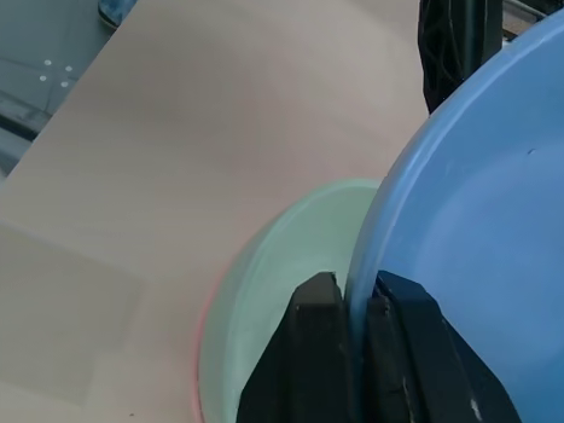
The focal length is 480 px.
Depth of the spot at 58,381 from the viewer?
Approx. 193 mm.
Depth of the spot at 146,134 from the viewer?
Approx. 249 mm.
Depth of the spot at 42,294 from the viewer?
Approx. 203 mm.
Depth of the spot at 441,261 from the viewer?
Approx. 110 mm.
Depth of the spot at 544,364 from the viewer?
Approx. 123 mm.
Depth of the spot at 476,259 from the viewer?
Approx. 114 mm.
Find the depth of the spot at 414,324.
Approx. 70 mm.
